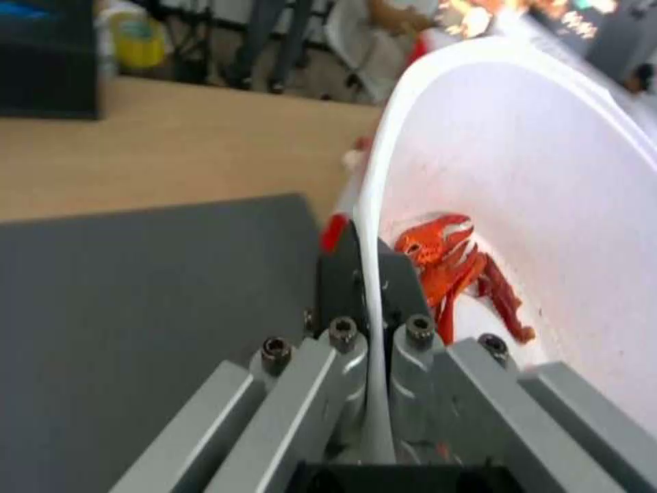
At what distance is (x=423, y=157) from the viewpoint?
202 millimetres

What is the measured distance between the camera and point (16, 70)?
1.374 feet

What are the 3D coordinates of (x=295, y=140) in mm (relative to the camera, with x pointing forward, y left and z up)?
(700, 70, 169)

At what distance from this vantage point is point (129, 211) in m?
0.44

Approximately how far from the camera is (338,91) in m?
2.77

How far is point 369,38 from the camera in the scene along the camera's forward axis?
201.2 centimetres

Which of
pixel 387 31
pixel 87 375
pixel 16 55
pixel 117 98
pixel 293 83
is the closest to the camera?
pixel 87 375

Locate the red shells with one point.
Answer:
[452, 268]

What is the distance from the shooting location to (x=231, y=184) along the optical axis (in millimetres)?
549

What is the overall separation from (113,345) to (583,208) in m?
0.42

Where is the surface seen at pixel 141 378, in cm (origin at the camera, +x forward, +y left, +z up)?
(34.2, 19.4, -10.2)

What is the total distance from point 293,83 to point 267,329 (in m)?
2.34

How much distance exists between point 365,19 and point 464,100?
2.07m

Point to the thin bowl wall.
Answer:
(520,170)

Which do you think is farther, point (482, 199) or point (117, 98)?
point (117, 98)

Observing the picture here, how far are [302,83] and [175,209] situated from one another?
2.30m

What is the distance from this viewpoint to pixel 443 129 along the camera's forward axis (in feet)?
0.64

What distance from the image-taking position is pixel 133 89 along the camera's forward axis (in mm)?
579

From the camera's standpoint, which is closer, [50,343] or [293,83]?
[50,343]
